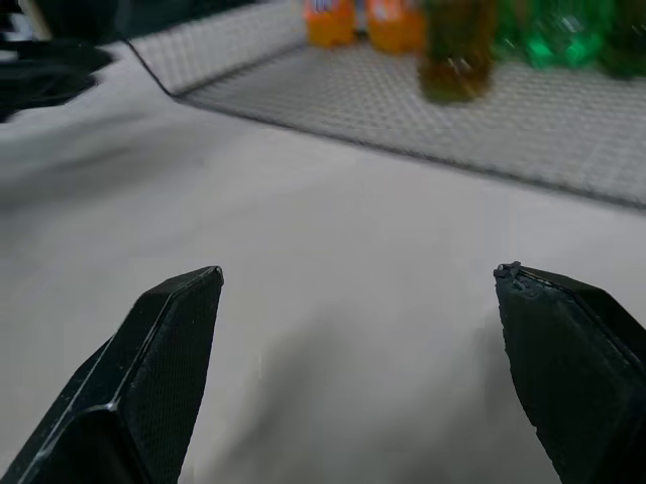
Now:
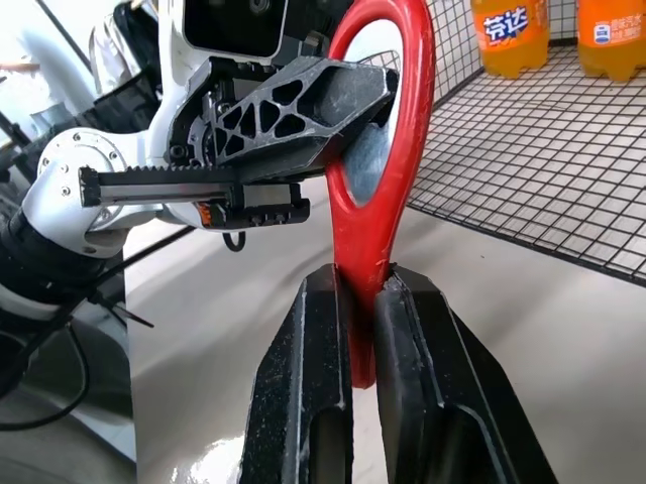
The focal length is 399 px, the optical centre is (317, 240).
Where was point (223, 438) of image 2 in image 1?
out of view
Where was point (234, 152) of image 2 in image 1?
out of view
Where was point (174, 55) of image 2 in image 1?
out of view
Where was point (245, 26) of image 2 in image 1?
out of view
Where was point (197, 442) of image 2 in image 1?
out of view
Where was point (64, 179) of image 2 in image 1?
out of view
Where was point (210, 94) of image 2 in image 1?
out of view
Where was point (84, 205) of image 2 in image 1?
out of view
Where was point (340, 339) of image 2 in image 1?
on the gripper
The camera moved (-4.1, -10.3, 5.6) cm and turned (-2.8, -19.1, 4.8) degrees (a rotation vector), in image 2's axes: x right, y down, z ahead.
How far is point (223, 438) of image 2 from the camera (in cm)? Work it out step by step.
Match in image 1: out of view, so can't triangulate
Depth by eye ≈ 21.3 cm
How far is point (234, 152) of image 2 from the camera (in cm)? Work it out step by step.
Match in image 1: out of view, so can't triangulate
Depth by eye ≈ 13.0 cm
